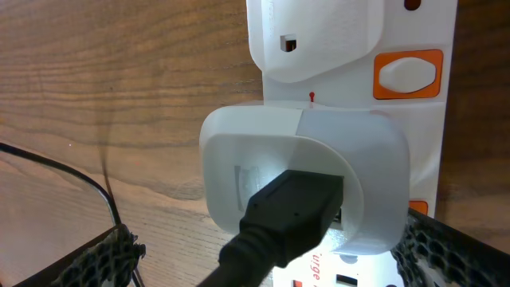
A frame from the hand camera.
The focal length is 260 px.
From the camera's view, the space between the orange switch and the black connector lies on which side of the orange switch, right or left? Left
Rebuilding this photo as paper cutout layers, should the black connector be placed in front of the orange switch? Yes
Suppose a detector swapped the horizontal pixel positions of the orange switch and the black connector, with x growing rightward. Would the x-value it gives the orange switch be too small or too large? Too small
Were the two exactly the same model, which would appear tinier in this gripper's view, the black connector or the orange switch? The orange switch
